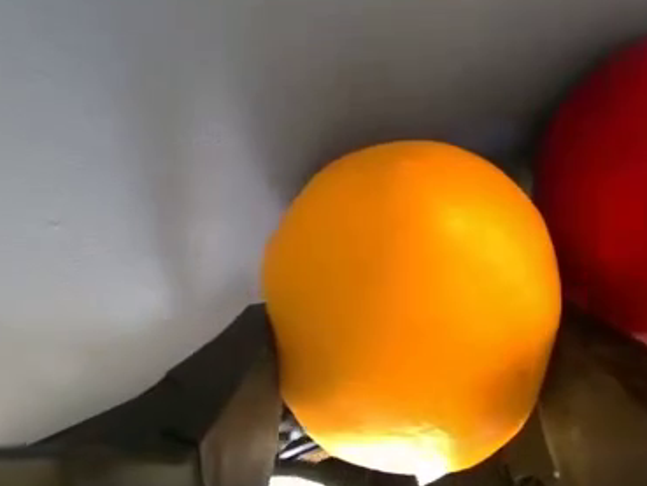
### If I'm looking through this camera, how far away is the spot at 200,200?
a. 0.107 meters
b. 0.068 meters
a. 0.107 meters

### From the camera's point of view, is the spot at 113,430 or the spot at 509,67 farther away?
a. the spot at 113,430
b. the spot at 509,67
b. the spot at 509,67

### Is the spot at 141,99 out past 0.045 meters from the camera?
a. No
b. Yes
b. Yes

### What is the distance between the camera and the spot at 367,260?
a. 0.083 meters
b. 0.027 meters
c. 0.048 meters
a. 0.083 meters

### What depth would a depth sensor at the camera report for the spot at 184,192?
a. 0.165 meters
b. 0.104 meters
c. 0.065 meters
b. 0.104 meters

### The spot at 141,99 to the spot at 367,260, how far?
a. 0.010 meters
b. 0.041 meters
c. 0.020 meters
b. 0.041 meters

